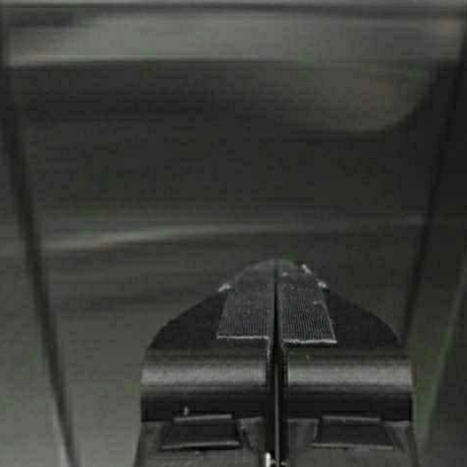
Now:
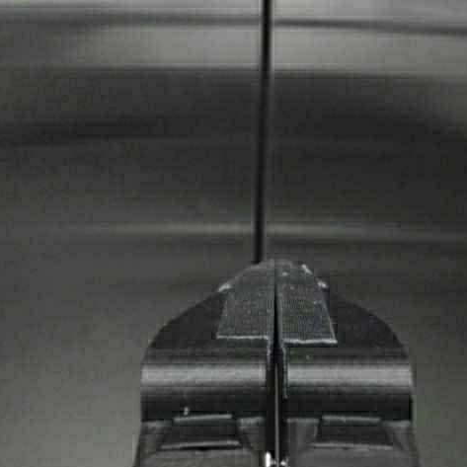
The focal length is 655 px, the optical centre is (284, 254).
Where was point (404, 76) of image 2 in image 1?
[173, 64]
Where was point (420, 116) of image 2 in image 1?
[201, 110]
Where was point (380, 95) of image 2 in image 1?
[147, 88]
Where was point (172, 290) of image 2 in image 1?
out of view
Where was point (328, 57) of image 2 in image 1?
[70, 45]
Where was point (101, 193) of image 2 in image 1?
out of view
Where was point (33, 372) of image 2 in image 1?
out of view
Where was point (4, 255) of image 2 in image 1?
out of view
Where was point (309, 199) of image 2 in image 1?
[79, 219]
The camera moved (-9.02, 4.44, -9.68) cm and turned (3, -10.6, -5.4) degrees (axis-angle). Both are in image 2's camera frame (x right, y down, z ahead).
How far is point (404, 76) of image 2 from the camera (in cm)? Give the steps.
Match in image 1: (173, 64)
Lens distortion: small
Corrected for the turn = (173, 64) rotated by (-3, 10.6, 5.4) degrees = (312, 99)
Parallax in x = 312 - 404 = -92 px
Pixels from centre = 312 - 284 = 28 px
Depth = (focal length * move right - pixels from centre * move ahead) / parallax = (655 * (-9.02) - 28 * (-9.68)) / (-92) = (-5908.1 - (-271.04)) / (-92) = -5637.06 / (-92) = 61.3 cm
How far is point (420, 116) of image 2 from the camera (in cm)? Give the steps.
Match in image 1: (201, 110)
Lens distortion: small
Corrected for the turn = (201, 110) rotated by (-3, 10.6, 5.4) degrees = (335, 145)
Parallax in x = 335 - 420 = -85 px
Pixels from centre = 335 - 284 = 51 px
Depth = (focal length * move right - pixels from centre * move ahead) / parallax = (655 * (-9.02) - 51 * (-9.68)) / (-85) = (-5908.1 - (-493.68)) / (-85) = -5414.42 / (-85) = 63.7 cm
